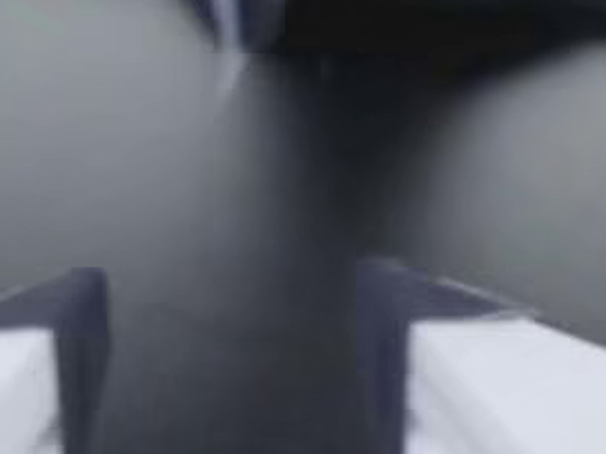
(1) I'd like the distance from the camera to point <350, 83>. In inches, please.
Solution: 22.2
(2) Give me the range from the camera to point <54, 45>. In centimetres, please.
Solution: 56.0
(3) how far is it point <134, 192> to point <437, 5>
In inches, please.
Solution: 7.4
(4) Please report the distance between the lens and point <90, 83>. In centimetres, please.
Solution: 54.2
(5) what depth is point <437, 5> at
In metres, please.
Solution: 0.613
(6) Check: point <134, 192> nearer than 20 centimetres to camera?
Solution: No.
